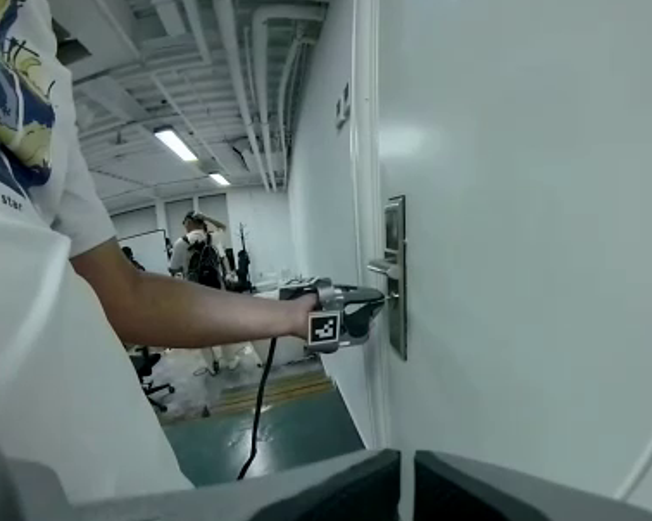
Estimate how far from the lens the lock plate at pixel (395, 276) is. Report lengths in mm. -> 485 mm
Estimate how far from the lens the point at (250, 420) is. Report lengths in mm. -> 1528 mm
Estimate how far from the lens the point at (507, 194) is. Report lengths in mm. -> 224 mm
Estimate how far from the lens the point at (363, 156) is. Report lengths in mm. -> 629 mm
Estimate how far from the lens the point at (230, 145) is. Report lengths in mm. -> 3404 mm
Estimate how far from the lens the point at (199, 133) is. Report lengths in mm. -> 2973 mm
